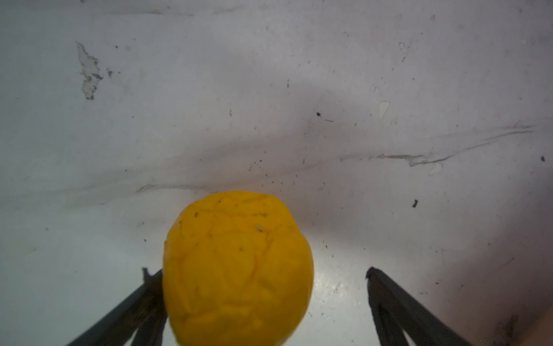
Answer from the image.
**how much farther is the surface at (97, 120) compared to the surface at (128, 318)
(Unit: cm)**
5

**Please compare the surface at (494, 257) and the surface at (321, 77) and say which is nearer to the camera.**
surface at (321, 77)

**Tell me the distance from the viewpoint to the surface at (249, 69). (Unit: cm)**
12

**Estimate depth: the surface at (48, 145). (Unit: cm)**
11

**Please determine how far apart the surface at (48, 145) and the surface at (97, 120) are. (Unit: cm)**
3

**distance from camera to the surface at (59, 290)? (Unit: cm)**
12

